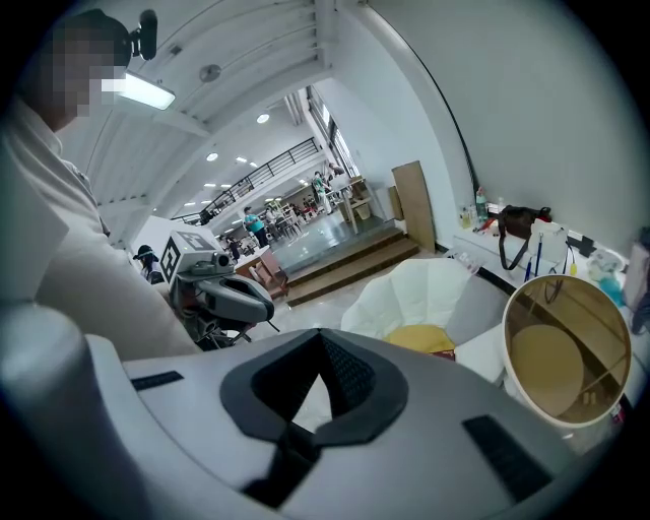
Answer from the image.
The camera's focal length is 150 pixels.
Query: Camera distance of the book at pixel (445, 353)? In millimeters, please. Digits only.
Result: 493
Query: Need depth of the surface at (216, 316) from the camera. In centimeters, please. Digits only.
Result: 18.2
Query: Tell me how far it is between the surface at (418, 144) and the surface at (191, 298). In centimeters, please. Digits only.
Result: 188.4
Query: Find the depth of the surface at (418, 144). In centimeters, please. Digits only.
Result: 116.3
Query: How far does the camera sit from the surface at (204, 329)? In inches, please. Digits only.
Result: 6.8
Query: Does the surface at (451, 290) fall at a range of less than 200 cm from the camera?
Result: yes
